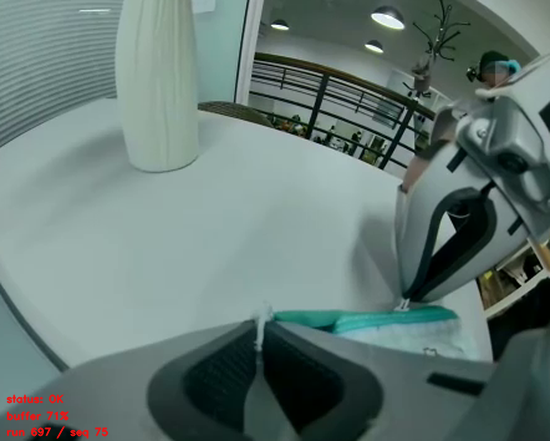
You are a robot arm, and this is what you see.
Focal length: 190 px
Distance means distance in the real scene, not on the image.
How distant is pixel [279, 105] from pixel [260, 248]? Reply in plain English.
114.1 inches
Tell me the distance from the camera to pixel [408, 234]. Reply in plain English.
It's 4.5 inches away.
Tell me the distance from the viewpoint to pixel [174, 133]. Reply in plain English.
Close to 6.7 inches.
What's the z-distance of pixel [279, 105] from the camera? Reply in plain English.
Approximately 98.4 inches.
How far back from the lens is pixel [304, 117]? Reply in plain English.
97.9 inches or so.
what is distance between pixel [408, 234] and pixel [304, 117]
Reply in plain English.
Best guess: 110.5 inches.
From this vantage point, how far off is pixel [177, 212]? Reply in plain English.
Roughly 6.0 inches.
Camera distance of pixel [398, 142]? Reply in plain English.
Around 43.1 inches.
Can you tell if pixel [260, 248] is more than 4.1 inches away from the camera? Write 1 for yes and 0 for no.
1
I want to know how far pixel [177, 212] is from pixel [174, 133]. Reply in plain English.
approx 3.4 inches
